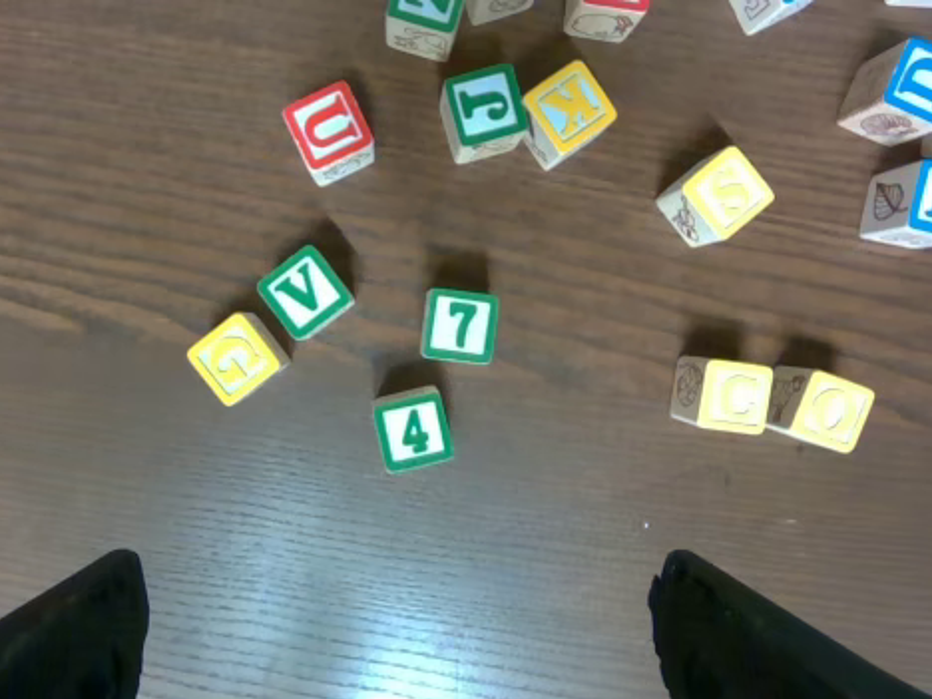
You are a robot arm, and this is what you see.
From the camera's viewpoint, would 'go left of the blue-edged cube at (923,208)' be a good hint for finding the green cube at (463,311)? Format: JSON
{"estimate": "yes"}
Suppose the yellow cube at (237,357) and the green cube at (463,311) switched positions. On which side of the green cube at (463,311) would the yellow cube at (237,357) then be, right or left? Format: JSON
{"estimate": "right"}
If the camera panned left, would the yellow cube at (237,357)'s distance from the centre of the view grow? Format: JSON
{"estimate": "no"}
